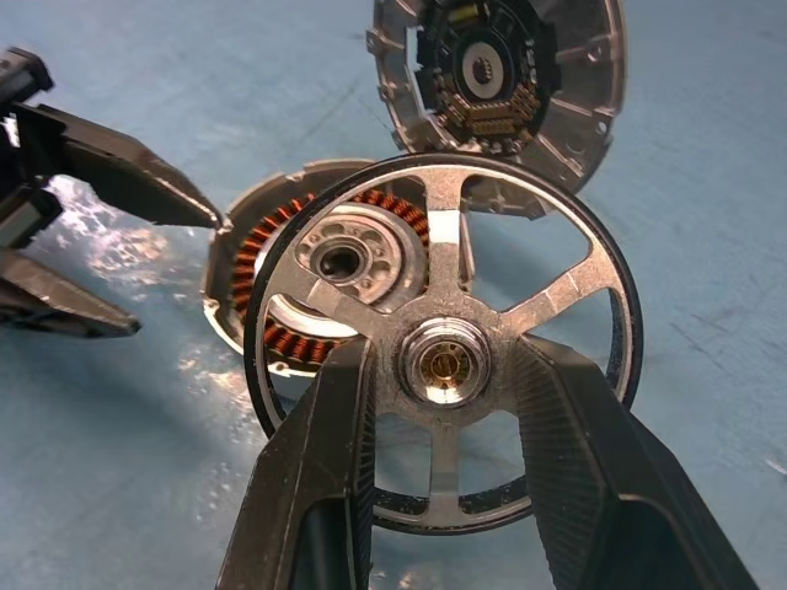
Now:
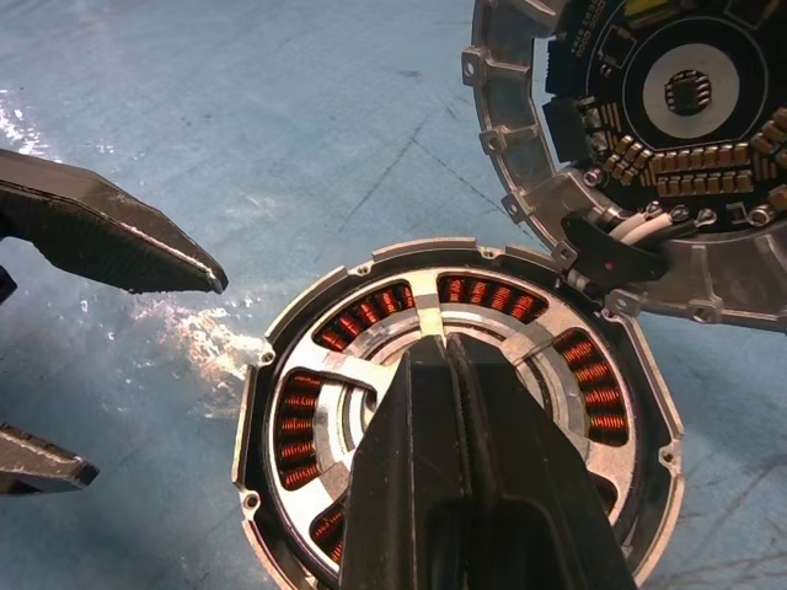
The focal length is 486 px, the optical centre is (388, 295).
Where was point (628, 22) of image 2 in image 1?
[452, 25]
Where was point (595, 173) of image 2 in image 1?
[443, 118]
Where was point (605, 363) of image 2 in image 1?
hidden
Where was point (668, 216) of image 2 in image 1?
[479, 146]
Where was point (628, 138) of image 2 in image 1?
[458, 96]
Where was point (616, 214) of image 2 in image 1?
[454, 145]
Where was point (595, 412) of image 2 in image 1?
hidden
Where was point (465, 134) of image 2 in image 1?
hidden
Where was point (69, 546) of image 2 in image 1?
[81, 353]
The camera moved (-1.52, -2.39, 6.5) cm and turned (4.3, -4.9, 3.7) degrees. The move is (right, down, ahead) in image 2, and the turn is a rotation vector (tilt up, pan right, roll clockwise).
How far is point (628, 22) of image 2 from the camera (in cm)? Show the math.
In image 1: (452, 25)
Lens distortion: small
Corrected for the turn = (452, 25) rotated by (-4.3, 4.9, -3.7) degrees = (475, 63)
Shift in x = 475 - 628 = -153 px
Pixels from centre = 475 - 388 = 87 px
Depth = (focal length * move right - pixels from centre * move ahead) / shift = (486 * (-1.52) - 87 * 6.5) / (-153) = (-738.72 - 565.5) / (-153) = -1304.22 / (-153) = 8.5 cm
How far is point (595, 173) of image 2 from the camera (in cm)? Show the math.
In image 1: (443, 118)
Lens distortion: small
Corrected for the turn = (443, 118) rotated by (-4.3, 4.9, -3.7) degrees = (473, 152)
Shift in x = 473 - 595 = -122 px
Pixels from centre = 473 - 388 = 85 px
Depth = (focal length * move right - pixels from centre * move ahead) / shift = (486 * (-1.52) - 85 * 6.5) / (-122) = (-738.72 - 552.5) / (-122) = -1291.22 / (-122) = 10.6 cm
